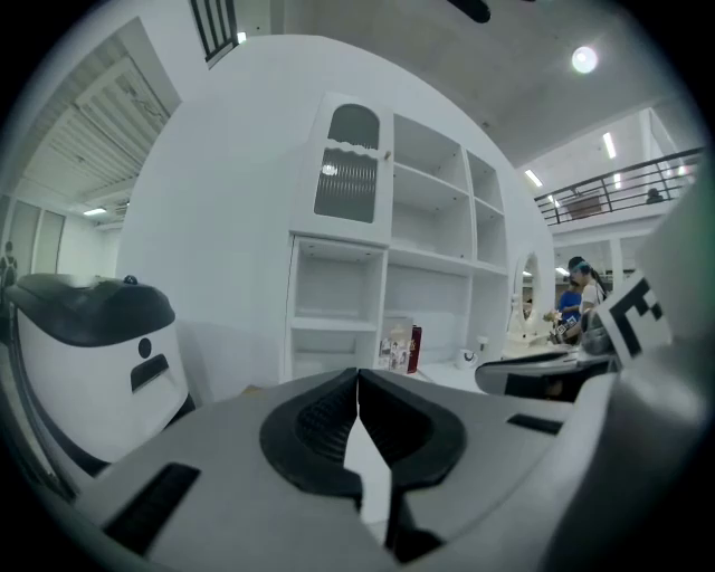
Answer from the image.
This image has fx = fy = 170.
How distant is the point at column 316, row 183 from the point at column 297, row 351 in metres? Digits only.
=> 0.648
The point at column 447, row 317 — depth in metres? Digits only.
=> 0.880
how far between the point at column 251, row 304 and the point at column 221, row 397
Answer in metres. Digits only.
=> 0.518
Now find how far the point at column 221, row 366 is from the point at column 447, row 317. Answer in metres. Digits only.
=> 1.187
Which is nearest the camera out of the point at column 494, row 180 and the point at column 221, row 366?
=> point at column 221, row 366
